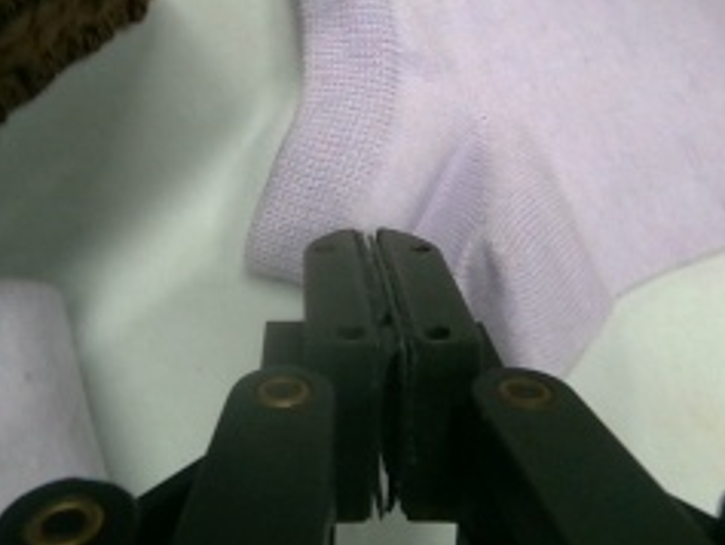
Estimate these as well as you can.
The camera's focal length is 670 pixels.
**Question:** What depth would a depth sensor at the camera report for the point at x=319, y=1? Report lengths in cm. Number only.
**Answer:** 11.2

**Question:** Which is the more distant of the sock at x=637, y=93 and the point at x=469, y=166?
**Answer:** sock at x=637, y=93

**Question:** How far off is the point at x=237, y=133 from whoever took this picture? Report lengths in cm. Number only.
**Answer:** 12.0

